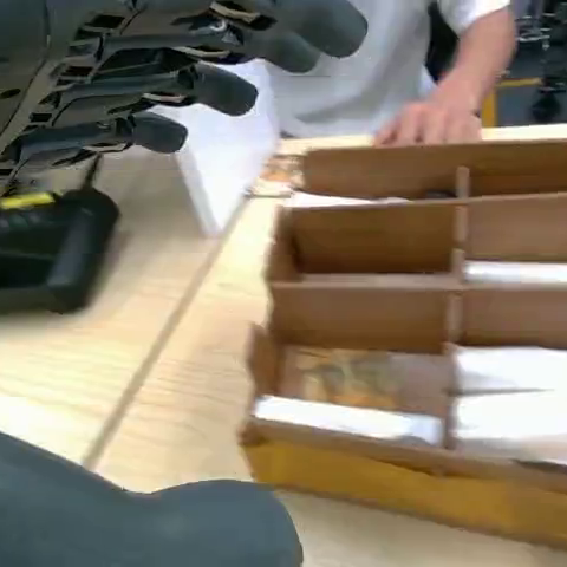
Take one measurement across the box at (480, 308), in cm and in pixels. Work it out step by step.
Real span ≈ 19.8 cm
Edge pixels: (475, 145), (487, 532)
Span in the image = √((487 − 475)² + (532 − 145)²) = 387 px
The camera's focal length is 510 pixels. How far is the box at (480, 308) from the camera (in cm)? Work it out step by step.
Depth = focal length × real span / span in the image = 510 × 19.8 / 387 = 26.1 cm
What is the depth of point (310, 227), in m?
0.305
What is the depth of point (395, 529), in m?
0.271
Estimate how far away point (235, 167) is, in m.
0.514
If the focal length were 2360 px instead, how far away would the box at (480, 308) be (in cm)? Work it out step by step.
Depth = focal length × real span / span in the image = 2360 × 19.8 / 387 = 120.7 cm
